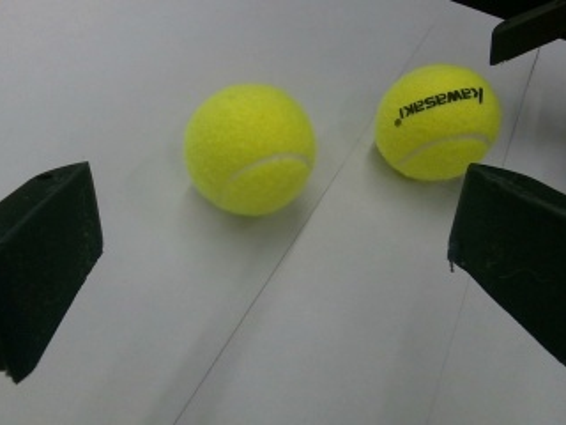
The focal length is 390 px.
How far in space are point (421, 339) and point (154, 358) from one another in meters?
0.127

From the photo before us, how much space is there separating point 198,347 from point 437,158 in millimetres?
157

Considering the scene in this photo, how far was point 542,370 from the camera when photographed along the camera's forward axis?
196mm

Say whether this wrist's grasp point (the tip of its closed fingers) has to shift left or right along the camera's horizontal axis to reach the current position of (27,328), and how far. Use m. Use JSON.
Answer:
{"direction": "left", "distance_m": 0.041}

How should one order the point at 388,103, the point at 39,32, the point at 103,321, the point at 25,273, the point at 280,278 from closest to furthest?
the point at 25,273, the point at 103,321, the point at 280,278, the point at 388,103, the point at 39,32

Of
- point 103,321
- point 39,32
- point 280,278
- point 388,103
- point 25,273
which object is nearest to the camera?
point 25,273

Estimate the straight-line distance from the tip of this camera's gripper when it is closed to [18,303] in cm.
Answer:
6.5

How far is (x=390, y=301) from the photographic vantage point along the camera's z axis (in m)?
0.202

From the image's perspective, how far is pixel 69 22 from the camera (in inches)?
11.22

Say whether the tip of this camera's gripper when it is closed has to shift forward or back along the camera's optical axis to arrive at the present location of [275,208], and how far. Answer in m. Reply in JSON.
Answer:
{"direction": "forward", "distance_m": 0.084}

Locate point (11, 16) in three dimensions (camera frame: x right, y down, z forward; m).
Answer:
(-0.209, -0.151, 0.277)

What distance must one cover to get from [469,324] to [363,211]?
0.263ft

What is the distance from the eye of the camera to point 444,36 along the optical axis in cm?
36.6

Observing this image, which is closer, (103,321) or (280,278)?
(103,321)

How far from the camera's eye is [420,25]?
0.370 metres

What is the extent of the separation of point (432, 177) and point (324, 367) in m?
0.125

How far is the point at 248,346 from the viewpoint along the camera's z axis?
0.175m

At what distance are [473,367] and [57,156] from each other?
0.811ft

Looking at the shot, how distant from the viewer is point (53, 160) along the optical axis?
21.1 centimetres

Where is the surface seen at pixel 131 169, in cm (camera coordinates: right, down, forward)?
(-8.9, -2.5, 21.8)

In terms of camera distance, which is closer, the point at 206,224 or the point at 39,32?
the point at 206,224

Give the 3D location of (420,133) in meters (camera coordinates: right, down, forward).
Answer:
(0.072, -0.042, 0.210)

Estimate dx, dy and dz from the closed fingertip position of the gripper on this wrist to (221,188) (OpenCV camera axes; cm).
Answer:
(-2.4, -0.6, 6.9)

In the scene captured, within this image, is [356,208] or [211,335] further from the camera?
[356,208]

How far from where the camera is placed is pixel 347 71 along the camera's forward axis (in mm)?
309

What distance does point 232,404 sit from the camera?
160 millimetres

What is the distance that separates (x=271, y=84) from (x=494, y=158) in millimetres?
166
